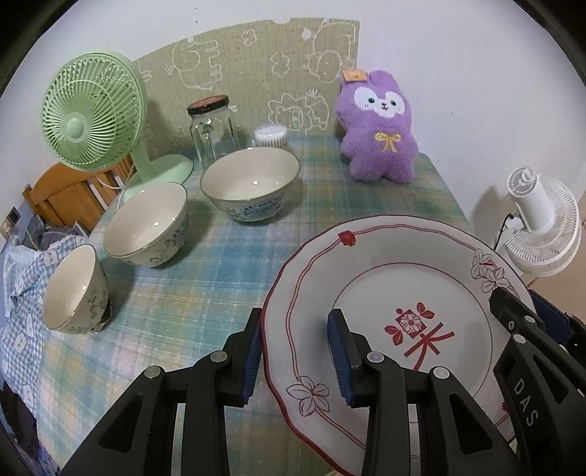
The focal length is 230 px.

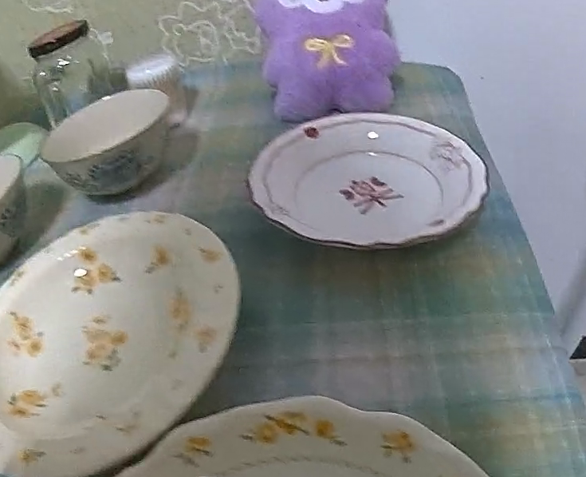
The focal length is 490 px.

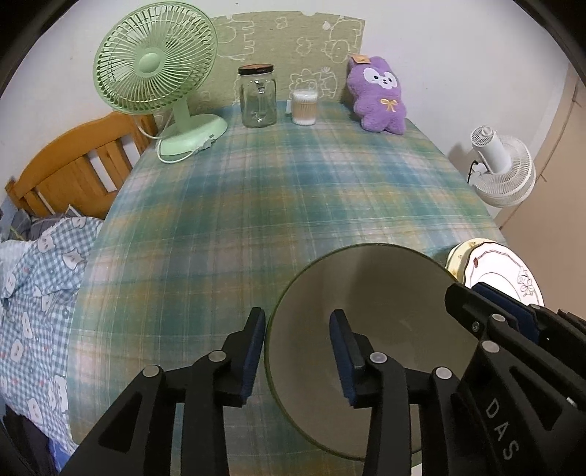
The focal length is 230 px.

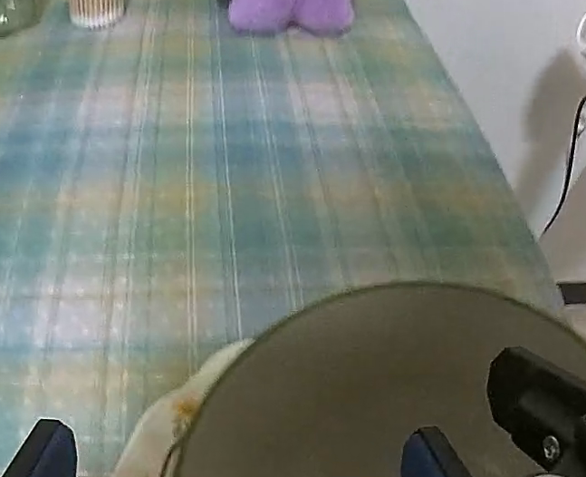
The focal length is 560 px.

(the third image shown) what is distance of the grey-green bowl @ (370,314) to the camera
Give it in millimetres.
148 mm.

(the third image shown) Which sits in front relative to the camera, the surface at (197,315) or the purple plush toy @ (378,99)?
The surface at (197,315).

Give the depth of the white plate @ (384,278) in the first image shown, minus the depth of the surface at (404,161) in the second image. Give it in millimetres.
-256 mm.

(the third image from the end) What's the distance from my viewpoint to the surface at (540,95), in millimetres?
605 mm.

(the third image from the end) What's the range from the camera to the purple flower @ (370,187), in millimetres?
386 mm.

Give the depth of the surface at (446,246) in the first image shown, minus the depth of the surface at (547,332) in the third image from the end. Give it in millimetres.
-127 mm.

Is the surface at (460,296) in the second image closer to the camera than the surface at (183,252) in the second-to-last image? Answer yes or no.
No.

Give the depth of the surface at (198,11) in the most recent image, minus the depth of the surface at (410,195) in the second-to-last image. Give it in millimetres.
203 mm.

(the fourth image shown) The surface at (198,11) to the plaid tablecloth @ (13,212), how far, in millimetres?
301 mm.

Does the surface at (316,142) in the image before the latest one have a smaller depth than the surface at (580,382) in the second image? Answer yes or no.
Yes.

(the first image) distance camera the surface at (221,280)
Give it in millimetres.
247 mm.

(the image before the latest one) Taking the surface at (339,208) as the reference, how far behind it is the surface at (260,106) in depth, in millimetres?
86 mm.

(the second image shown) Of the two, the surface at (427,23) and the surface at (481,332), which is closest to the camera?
The surface at (481,332).

